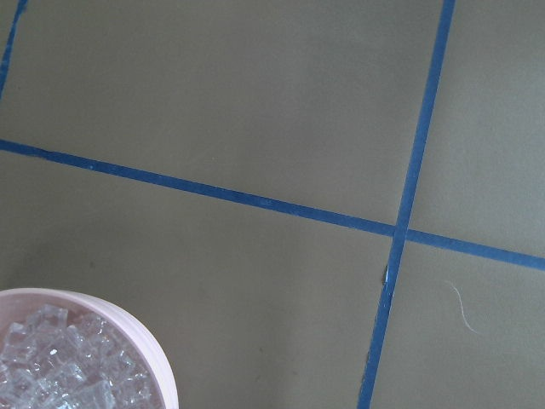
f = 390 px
<question>Can you measure the point at (x=12, y=195) to the point at (x=235, y=207)?
a. 22 cm
b. 15 cm
c. 11 cm</question>
<answer>a</answer>
<question>Can you measure the point at (x=486, y=329) to the point at (x=304, y=37)?
a. 7 cm
b. 30 cm
c. 3 cm
d. 15 cm</question>
<answer>b</answer>
<question>Can you measure the point at (x=71, y=105) to the point at (x=72, y=298)?
a. 3 cm
b. 10 cm
c. 5 cm
d. 20 cm</question>
<answer>d</answer>
<question>The point at (x=304, y=37): less than 80 cm from camera?
a. Yes
b. No</question>
<answer>a</answer>
<question>Tell me the distance between the camera and the point at (x=72, y=298).
a. 54 cm
b. 27 cm</question>
<answer>b</answer>
<question>How far away from the viewer does the point at (x=12, y=195) sit?
a. 37 cm
b. 19 cm
c. 74 cm
d. 10 cm</question>
<answer>a</answer>
